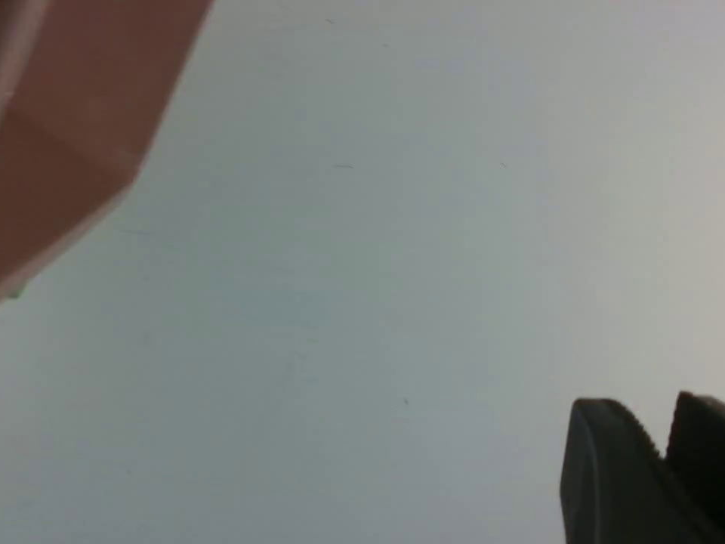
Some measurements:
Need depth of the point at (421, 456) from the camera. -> About 0.688 meters.
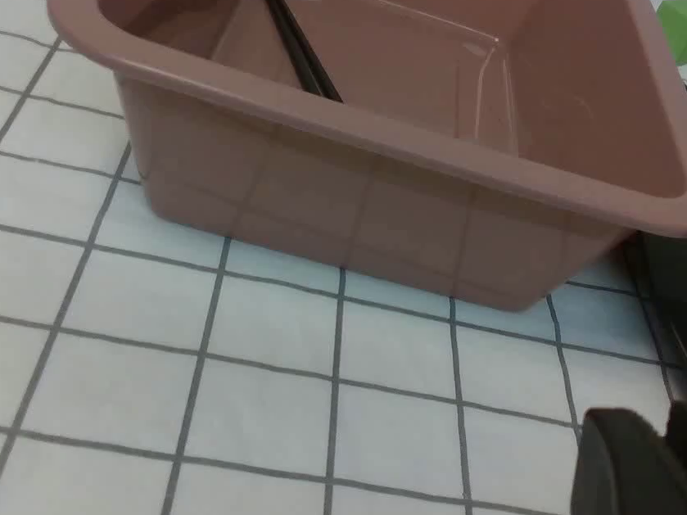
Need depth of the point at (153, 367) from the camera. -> About 0.252 meters.
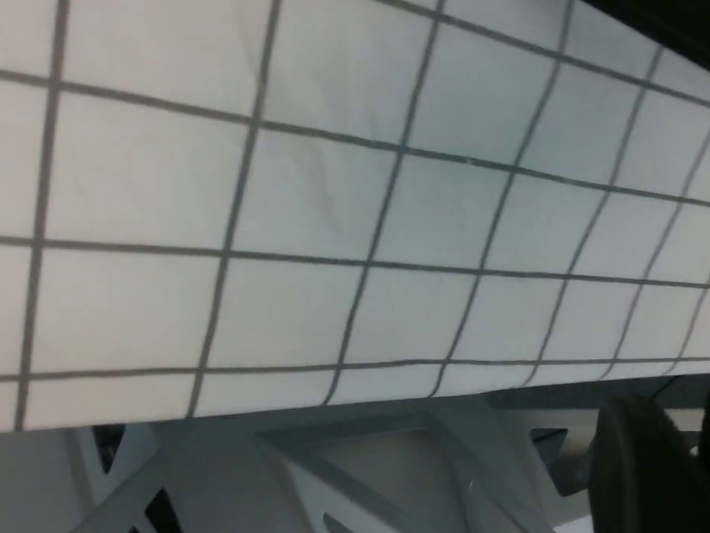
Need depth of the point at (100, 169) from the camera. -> About 0.184 meters.
